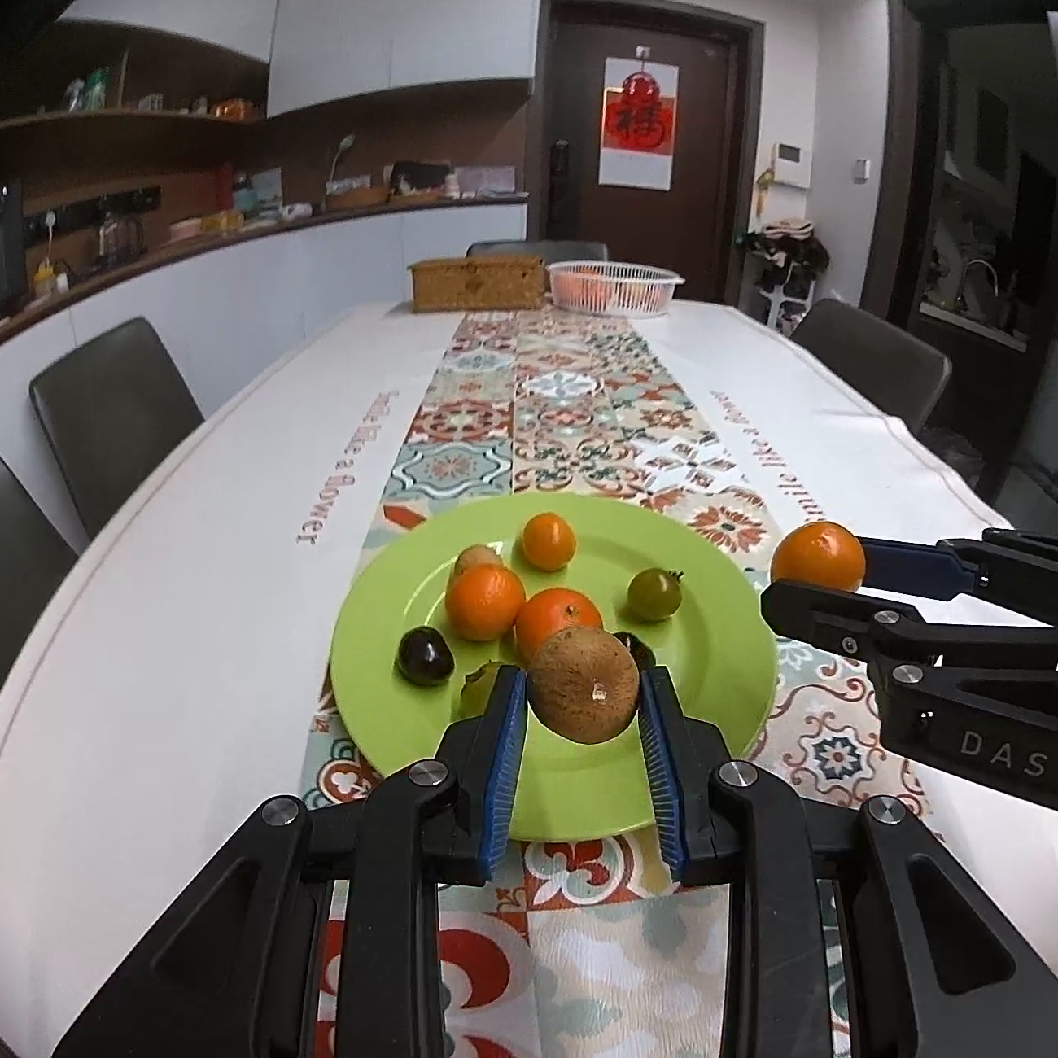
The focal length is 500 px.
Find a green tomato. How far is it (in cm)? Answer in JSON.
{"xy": [654, 595], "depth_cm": 25.1}
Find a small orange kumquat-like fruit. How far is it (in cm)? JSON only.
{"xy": [549, 539], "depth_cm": 27.6}
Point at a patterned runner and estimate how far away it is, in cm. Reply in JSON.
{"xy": [588, 390], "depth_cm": 53.3}
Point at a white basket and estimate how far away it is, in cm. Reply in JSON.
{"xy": [615, 285], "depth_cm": 80.6}
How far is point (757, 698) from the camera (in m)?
0.208
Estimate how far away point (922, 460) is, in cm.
47.2
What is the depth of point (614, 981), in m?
0.129
